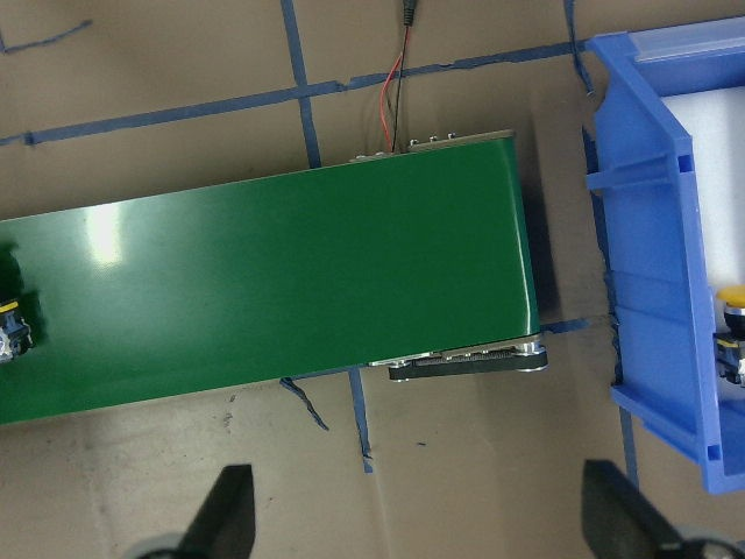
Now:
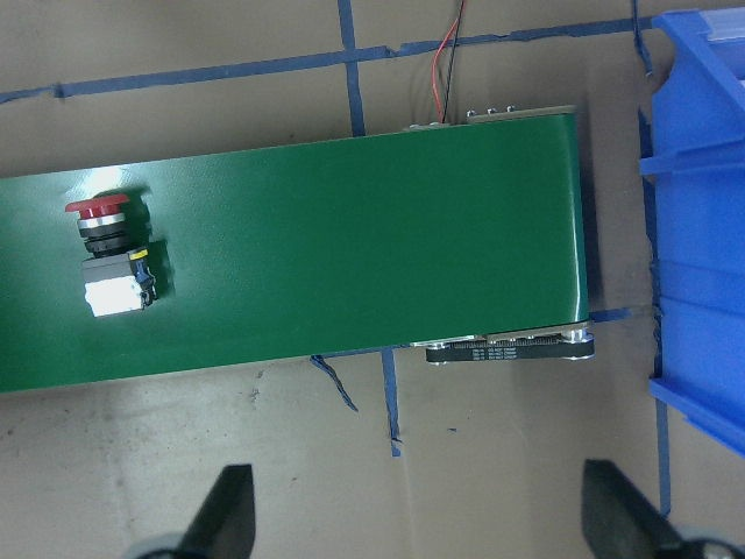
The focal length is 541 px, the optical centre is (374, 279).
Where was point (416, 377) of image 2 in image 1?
[382, 395]
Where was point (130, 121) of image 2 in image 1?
[99, 163]
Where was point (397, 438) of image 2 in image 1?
[368, 455]
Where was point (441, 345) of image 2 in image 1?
[402, 363]
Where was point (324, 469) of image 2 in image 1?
[299, 489]
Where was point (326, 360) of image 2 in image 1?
[295, 382]
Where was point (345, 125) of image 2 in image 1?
[301, 157]
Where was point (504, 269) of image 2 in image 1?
[454, 288]
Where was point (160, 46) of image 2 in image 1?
[123, 91]
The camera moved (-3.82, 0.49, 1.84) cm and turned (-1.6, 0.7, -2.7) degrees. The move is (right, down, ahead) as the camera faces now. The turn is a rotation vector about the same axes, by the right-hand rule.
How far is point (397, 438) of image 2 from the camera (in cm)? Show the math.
Same point in image 1: (368, 455)
Lens distortion: small
With the camera's turn undone = (368, 455) rotated by (1.6, -0.7, 2.7) degrees = (354, 438)
Parallax in x = 354 - 397 = -43 px
Pixels from centre = 354 - 374 = -20 px
Depth = (focal length * move right - pixels from centre * move ahead) / parallax = (541 * (-3.82) - (-20) * 1.84) / (-43) = (-2066.62 - (-36.8)) / (-43) = -2029.82 / (-43) = 47.2 cm
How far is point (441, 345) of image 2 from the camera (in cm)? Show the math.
Same point in image 1: (402, 363)
Lens distortion: small
With the camera's turn undone = (402, 363) rotated by (1.6, -0.7, 2.7) degrees = (392, 349)
Parallax in x = 392 - 441 = -49 px
Pixels from centre = 392 - 374 = 18 px
Depth = (focal length * move right - pixels from centre * move ahead) / parallax = (541 * (-3.82) - 18 * 1.84) / (-49) = (-2066.62 - 33.12) / (-49) = -2099.74 / (-49) = 42.9 cm
